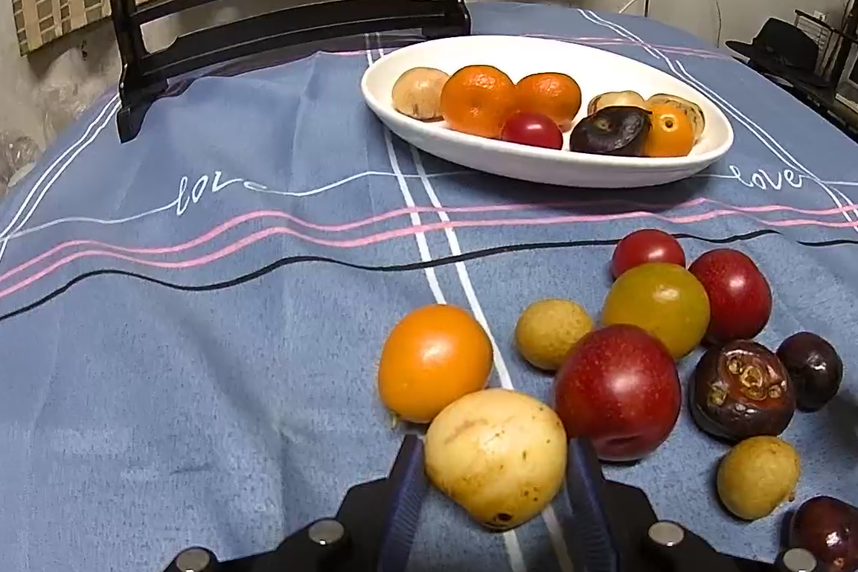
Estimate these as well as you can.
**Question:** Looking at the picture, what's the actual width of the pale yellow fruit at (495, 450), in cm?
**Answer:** 3.7 cm

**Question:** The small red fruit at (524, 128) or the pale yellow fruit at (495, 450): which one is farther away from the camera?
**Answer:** the small red fruit

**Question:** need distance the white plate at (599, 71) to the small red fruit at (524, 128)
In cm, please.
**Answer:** 19.1 cm

